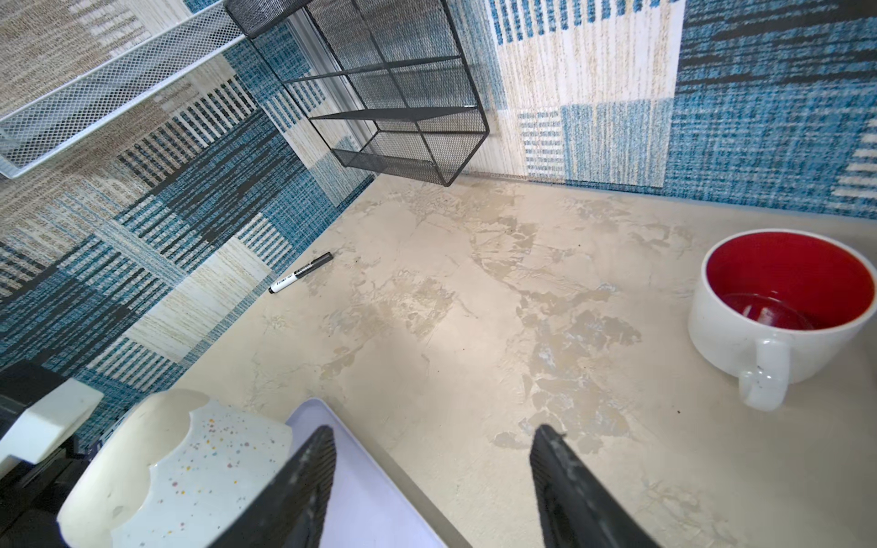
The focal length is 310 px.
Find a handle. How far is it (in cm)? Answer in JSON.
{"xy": [763, 381], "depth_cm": 19.9}
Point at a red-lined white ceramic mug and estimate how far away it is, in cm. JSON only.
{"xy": [787, 288], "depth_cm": 25.2}
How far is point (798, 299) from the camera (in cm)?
24.8
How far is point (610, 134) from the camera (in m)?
0.406
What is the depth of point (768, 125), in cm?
30.3
